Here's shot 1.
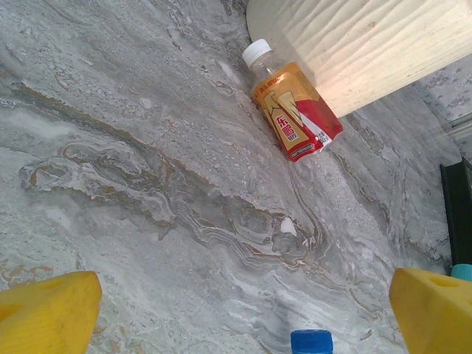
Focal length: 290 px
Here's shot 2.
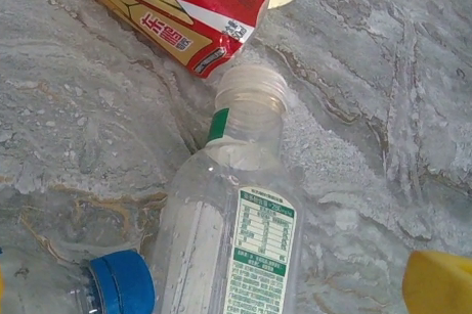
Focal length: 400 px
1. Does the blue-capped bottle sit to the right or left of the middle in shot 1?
right
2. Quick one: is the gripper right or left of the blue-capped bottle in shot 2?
right
